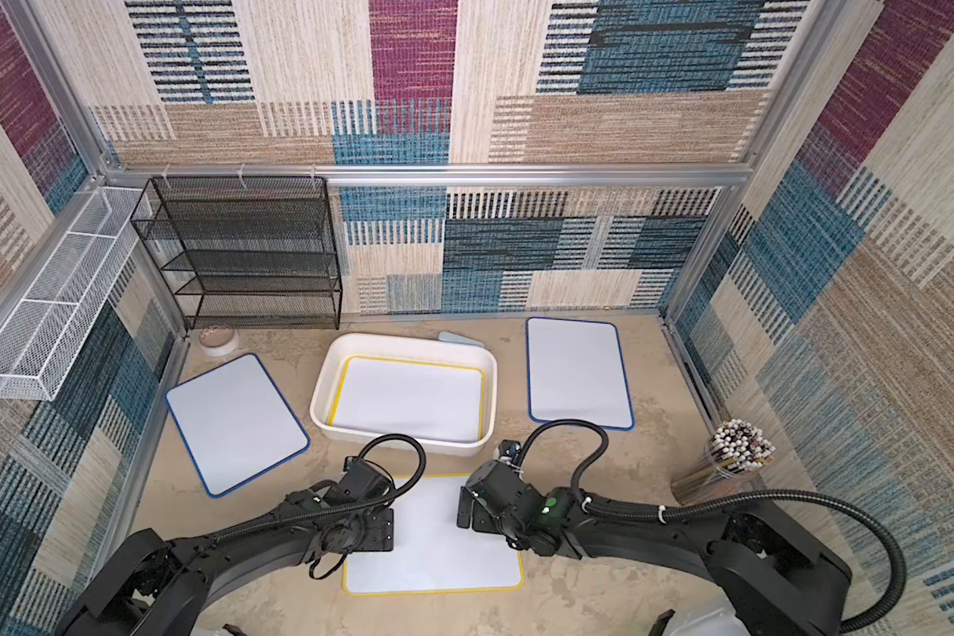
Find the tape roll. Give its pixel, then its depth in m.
(217, 340), 1.186 m
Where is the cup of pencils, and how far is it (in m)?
(731, 445), 0.794 m
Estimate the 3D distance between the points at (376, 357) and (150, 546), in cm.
71.0
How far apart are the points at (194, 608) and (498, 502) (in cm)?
40.6
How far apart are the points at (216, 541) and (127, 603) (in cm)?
8.8
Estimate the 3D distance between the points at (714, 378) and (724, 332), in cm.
10.6
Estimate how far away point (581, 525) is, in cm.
59.8
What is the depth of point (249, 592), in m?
0.837
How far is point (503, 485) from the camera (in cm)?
68.7
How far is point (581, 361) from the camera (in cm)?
114.5
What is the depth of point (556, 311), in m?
1.277
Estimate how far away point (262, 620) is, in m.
0.817
